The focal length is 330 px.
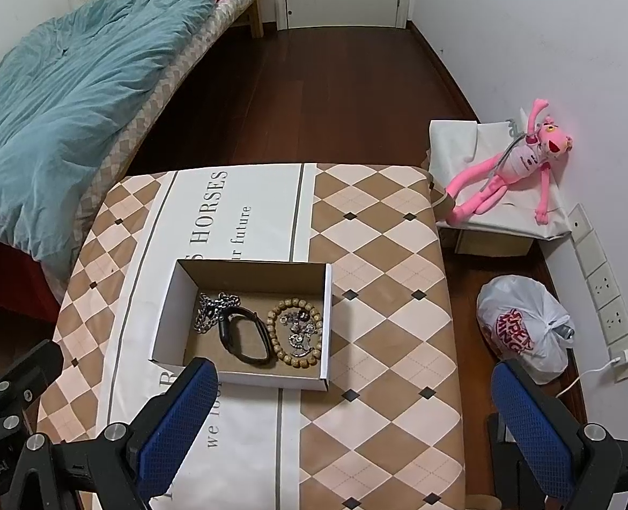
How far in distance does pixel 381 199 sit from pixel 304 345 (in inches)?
9.47

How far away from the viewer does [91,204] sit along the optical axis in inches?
22.40

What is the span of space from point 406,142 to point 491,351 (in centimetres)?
86.4

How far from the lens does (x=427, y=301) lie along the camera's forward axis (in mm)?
382

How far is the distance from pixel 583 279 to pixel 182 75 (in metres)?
1.279

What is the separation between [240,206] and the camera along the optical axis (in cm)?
48.6

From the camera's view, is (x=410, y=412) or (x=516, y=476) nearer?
(x=410, y=412)

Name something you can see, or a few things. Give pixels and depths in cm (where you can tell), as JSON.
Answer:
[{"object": "shallow cardboard box", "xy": [171, 310], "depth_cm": 34.3}, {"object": "silver chain", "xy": [212, 310]}, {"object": "plastic bag", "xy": [523, 326], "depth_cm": 59.5}, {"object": "wooden bead bracelet", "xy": [279, 326]}, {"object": "pink plush toy", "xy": [512, 170], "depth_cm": 75.2}, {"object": "table", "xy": [383, 278], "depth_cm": 40.4}]

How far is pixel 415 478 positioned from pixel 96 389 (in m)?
0.405

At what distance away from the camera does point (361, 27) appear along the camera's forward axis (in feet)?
6.602

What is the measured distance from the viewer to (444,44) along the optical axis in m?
1.398

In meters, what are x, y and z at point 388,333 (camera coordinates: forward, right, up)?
(0.365, 0.084, -0.090)

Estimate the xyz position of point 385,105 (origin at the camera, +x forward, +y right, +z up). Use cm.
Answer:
(138.0, 31.0, 68.5)

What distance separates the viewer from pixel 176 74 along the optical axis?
0.856 metres

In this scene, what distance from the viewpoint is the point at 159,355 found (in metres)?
0.308

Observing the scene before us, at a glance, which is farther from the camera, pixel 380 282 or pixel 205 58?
pixel 205 58

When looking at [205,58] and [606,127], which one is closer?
[606,127]

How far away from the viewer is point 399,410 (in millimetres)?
316
